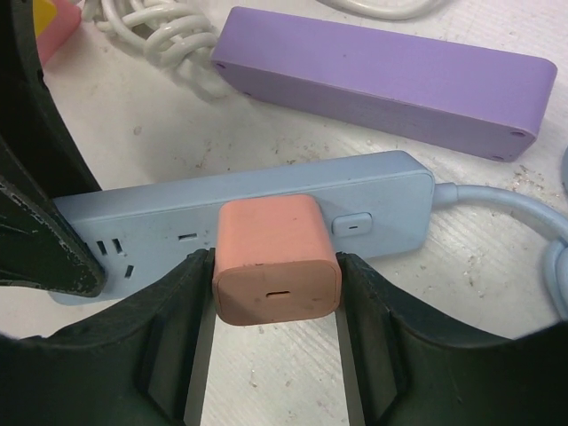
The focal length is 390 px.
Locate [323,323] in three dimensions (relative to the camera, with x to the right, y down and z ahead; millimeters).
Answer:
(22, 62, 216)

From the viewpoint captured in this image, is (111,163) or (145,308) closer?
(145,308)

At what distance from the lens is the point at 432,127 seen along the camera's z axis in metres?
0.182

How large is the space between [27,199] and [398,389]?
130mm

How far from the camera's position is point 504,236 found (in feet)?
0.628

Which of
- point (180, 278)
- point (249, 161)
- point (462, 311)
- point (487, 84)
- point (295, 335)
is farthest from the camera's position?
point (249, 161)

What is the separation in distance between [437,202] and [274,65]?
0.350 ft

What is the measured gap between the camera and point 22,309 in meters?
0.292

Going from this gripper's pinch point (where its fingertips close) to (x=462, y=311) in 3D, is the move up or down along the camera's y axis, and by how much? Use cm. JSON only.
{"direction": "down", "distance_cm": 3.2}

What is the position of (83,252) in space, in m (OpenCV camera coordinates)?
(-0.079, 0.016, 0.151)

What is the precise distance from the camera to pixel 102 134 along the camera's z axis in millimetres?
287

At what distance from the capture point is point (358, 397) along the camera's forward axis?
0.116m

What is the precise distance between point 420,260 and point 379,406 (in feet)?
0.396

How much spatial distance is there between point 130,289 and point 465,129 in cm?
16.5

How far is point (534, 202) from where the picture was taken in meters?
0.180

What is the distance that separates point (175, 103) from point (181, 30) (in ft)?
0.178

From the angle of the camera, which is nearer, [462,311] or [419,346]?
[419,346]

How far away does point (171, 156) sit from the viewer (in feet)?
0.864

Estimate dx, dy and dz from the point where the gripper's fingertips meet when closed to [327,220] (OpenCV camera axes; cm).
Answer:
(2.1, -1.5, 1.4)

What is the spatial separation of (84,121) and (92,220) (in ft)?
0.592

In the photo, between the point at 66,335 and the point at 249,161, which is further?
the point at 249,161

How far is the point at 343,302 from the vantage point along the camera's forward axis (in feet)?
0.459

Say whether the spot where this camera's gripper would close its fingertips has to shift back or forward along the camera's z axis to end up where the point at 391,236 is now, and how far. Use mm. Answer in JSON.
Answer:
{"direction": "forward", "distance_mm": 24}

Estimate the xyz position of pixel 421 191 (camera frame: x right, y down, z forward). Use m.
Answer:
(0.058, -0.009, 0.162)

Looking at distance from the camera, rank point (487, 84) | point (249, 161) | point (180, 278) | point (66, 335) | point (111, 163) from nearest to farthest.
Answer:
1. point (66, 335)
2. point (180, 278)
3. point (487, 84)
4. point (249, 161)
5. point (111, 163)

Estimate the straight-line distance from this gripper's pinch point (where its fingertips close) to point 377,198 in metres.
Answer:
0.050

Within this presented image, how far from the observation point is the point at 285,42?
187 mm
